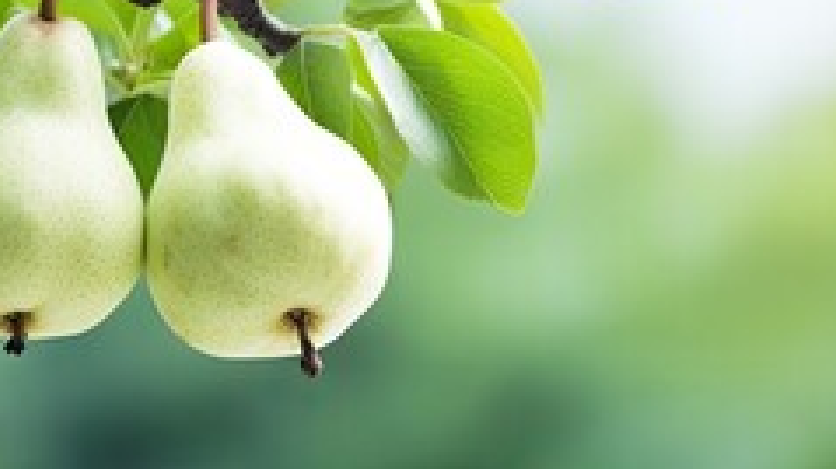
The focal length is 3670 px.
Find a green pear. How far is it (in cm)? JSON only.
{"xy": [26, 197], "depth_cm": 100.9}
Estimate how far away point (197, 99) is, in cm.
105.6
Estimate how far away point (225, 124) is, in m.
1.040
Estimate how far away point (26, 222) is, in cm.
100.5
